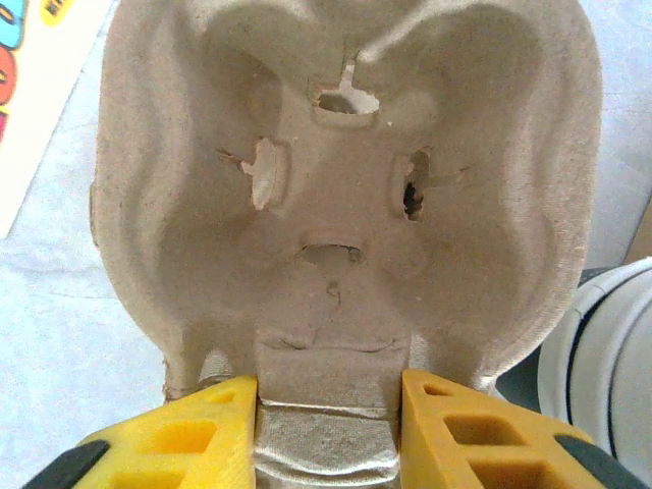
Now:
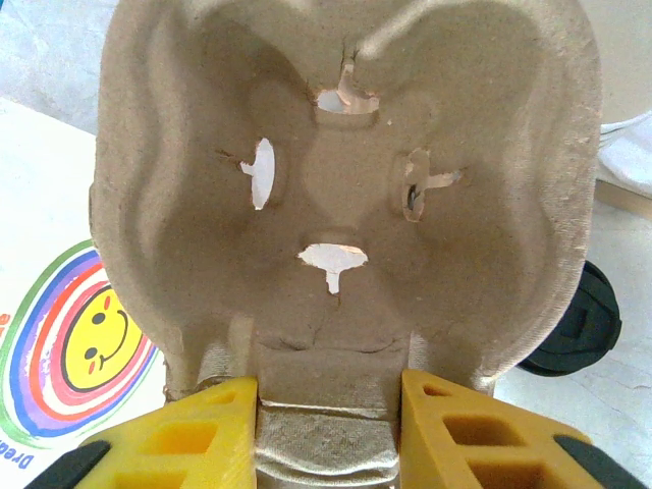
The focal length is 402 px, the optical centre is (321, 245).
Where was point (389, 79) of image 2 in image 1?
moved
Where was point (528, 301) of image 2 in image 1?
moved
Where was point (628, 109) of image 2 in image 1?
out of view
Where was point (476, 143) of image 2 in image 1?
moved
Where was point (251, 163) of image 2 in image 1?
moved
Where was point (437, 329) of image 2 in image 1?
moved
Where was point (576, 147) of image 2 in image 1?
moved
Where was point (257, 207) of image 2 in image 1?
moved
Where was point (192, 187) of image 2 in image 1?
moved
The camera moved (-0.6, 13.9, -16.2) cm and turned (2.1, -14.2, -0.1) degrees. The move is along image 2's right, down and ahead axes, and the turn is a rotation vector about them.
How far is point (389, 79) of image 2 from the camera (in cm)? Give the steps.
In image 1: it moved, so can't triangulate
Estimated depth ≈ 10.7 cm
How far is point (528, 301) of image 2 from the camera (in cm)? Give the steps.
In image 1: it moved, so can't triangulate
Estimated depth ≈ 8.5 cm
